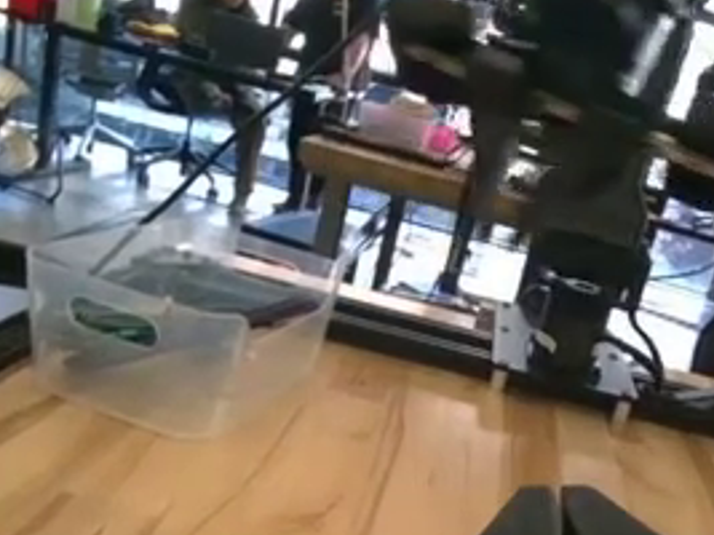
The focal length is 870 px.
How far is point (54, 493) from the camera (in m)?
0.425
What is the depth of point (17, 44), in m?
3.507
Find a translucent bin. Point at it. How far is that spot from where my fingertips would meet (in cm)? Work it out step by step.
Where the fingertips would meet: pixel (562, 532), depth ≈ 11.0 cm
Translucent bin: pixel (175, 335), depth ≈ 49.0 cm
Forward = object depth - fingertip depth = 49.0 - 11.0 = 38.0 cm
Right of the fingertips ≈ -18.4 cm
Down from the fingertips ≈ -4.4 cm
Distance = sqrt(forward^2 + right^2 + down^2) = sqrt(38.0^2 + (-18.4)^2 + (-4.4)^2) = 42.4 cm
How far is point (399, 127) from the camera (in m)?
2.139
